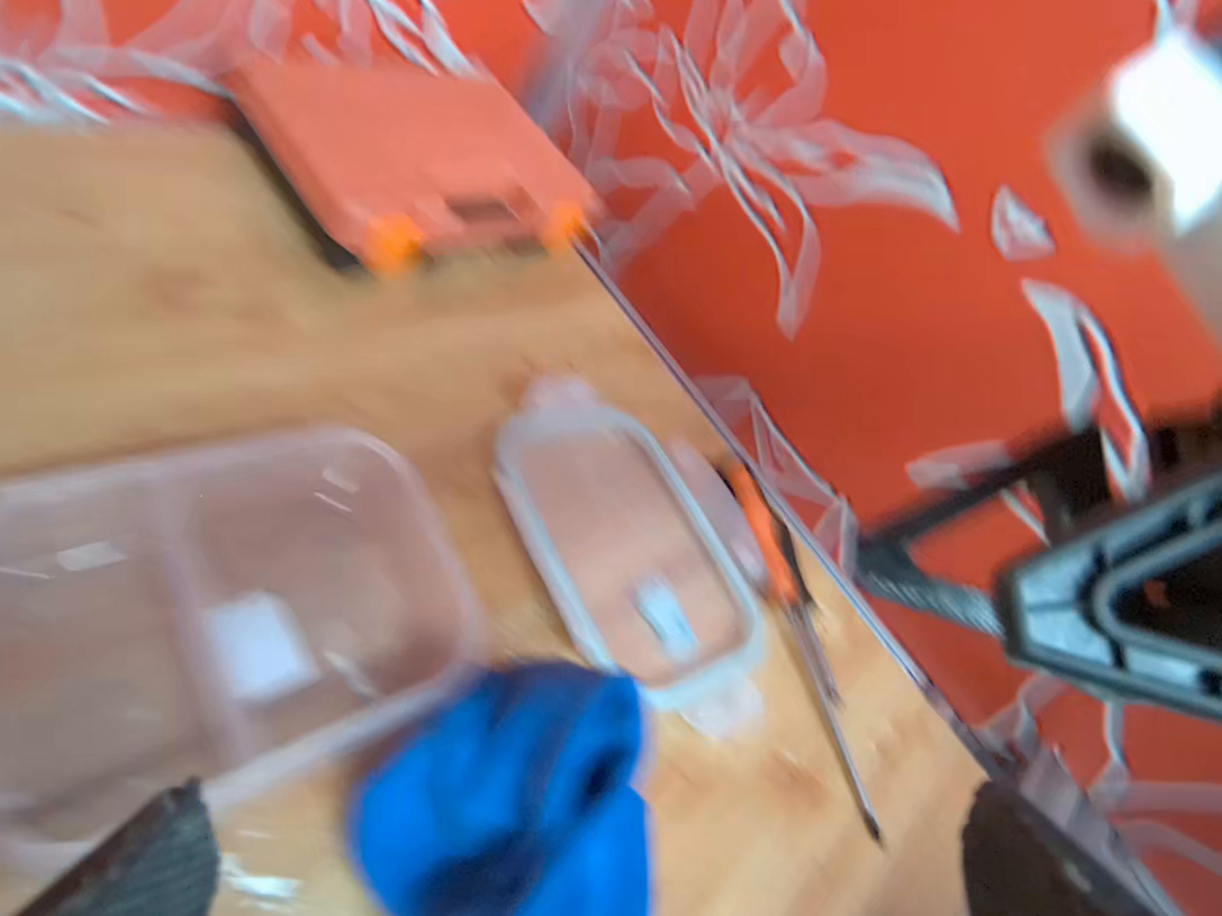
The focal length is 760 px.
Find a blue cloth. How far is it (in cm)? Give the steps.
Location: (503, 817)
Edges: (370, 885), (647, 873)
Span in pixels = √((647 - 370)² + (885 - 873)²) = 277 px
True span ≈ 12.2 cm
Depth = focal length × true span / span in pixels = 760 × 12.2 / 277 = 33.5 cm
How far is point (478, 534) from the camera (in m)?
0.475
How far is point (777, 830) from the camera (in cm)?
44.1
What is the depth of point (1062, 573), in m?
0.139
